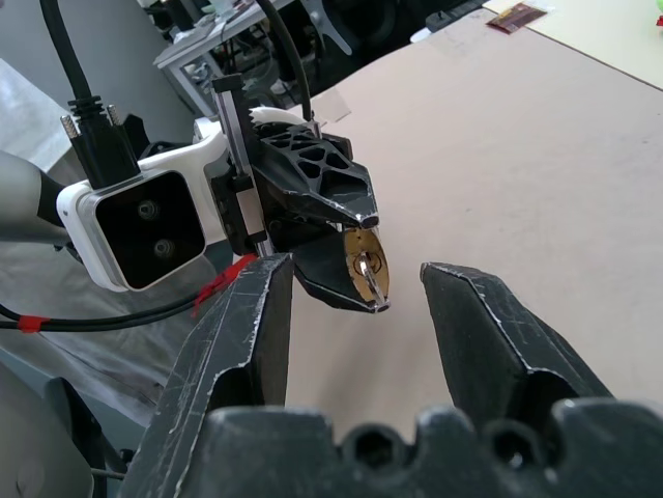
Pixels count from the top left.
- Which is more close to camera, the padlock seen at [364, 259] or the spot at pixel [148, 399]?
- the padlock seen at [364, 259]
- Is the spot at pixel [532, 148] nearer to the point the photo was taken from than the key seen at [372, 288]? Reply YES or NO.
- NO
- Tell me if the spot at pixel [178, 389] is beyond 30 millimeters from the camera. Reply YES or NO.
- YES
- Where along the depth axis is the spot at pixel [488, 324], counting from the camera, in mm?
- 70 millimeters
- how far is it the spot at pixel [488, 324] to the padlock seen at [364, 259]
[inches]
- 1.7 inches
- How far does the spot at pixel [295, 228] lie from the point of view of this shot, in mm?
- 168 millimeters
